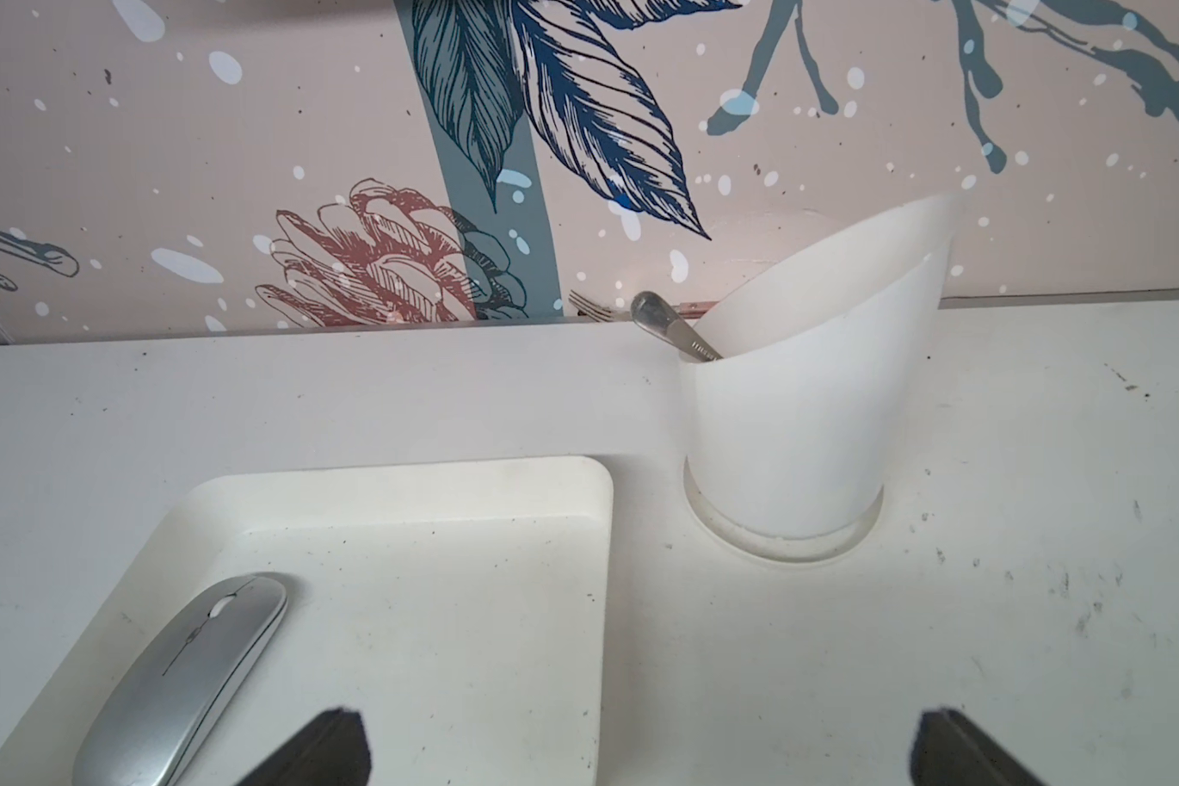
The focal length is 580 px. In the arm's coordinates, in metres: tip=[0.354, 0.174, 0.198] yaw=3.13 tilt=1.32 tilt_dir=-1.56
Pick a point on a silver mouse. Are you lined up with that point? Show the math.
Silver mouse: at (163, 708)
Spot straight below the gripper: below the image
Error right in the image ≈ -0.242 m
Error up in the image ≈ 0.079 m
Image right, in the arm's axes = (cos(yaw), sin(yaw)) = (cos(3.13), sin(3.13)) = (-1.000, 0.012)
Image up, in the arm's axes = (-sin(yaw), cos(yaw)) = (-0.012, -1.000)
Move = error right × image right + error up × image up = -0.242 × (-1.000, 0.012) + 0.079 × (-0.012, -1.000) = (0.241, -0.082) m
Target = tip + move = (0.354, 0.174) + (0.241, -0.082) = (0.595, 0.092) m
Length of the move = √(0.241² + (-0.082)²) = 0.255 m
Lined up (within 0.02 m)? 0.255 ≥ 0.02, so no
